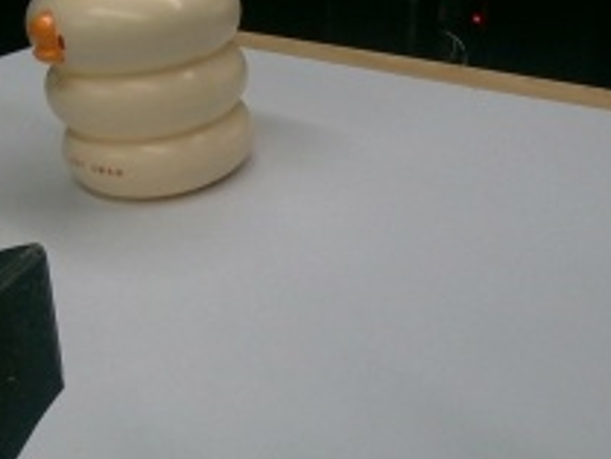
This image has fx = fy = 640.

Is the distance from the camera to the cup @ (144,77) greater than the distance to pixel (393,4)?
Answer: no
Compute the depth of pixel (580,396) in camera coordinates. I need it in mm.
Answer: approx. 199 millimeters
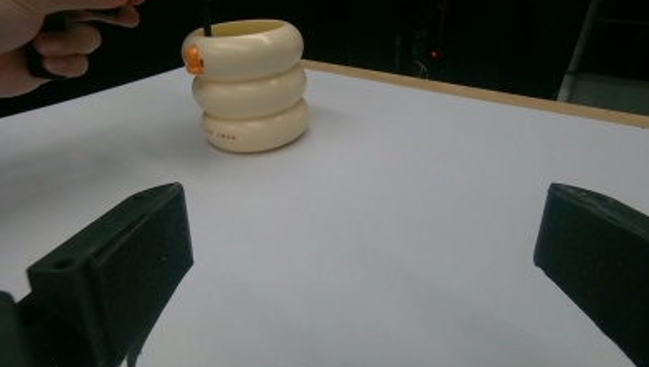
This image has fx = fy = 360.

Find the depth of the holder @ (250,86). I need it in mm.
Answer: approx. 287 millimeters
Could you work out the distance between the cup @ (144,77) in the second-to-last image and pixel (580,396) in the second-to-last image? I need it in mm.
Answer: approx. 221 millimeters
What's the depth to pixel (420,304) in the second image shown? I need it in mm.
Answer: approx. 178 millimeters
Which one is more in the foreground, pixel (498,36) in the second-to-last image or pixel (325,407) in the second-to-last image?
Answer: pixel (325,407) in the second-to-last image
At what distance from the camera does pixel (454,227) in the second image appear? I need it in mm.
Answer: approx. 225 millimeters
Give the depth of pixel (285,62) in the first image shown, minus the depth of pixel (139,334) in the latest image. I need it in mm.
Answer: 439 millimeters
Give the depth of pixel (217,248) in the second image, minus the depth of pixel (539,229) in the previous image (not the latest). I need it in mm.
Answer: -61 millimeters
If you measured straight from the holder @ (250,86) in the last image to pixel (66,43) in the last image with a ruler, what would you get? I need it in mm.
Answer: approx. 135 millimeters
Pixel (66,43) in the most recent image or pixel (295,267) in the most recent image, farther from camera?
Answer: pixel (66,43) in the most recent image
